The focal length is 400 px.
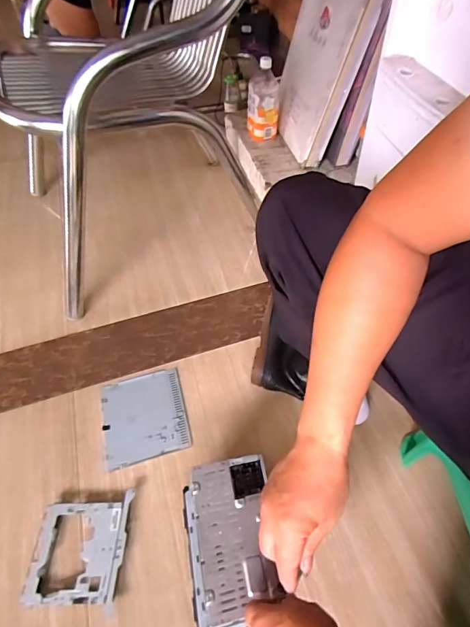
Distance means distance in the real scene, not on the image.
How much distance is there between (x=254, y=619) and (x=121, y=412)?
0.512m

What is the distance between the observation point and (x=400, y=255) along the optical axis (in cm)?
35.1

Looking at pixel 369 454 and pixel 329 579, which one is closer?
pixel 329 579

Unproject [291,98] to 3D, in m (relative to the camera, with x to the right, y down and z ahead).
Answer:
(0.180, -0.640, 1.180)

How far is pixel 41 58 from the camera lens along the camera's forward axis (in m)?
0.936

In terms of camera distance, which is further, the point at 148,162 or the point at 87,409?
the point at 148,162

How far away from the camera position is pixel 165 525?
0.684 meters

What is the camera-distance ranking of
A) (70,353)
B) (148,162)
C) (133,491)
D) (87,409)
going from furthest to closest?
1. (148,162)
2. (70,353)
3. (87,409)
4. (133,491)

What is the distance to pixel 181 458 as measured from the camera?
75.3cm

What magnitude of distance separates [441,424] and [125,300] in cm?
78.0

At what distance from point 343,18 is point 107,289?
34.04 inches

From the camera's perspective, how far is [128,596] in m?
0.635

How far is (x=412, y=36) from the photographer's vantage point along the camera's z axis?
616 mm

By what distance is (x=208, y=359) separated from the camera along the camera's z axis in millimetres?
886

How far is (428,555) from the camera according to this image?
604 millimetres

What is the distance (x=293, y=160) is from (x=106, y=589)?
3.639 ft

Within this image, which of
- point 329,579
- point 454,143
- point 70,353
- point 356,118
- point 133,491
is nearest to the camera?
point 454,143

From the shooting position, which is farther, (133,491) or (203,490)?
(133,491)

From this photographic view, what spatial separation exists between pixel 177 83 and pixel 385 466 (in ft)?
2.911

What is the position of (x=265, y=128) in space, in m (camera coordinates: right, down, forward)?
(0.104, -0.569, 1.222)

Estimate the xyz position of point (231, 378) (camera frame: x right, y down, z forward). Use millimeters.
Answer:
(0, 140, 851)

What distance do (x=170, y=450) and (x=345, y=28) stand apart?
1015 millimetres

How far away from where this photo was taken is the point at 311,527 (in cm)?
34.0
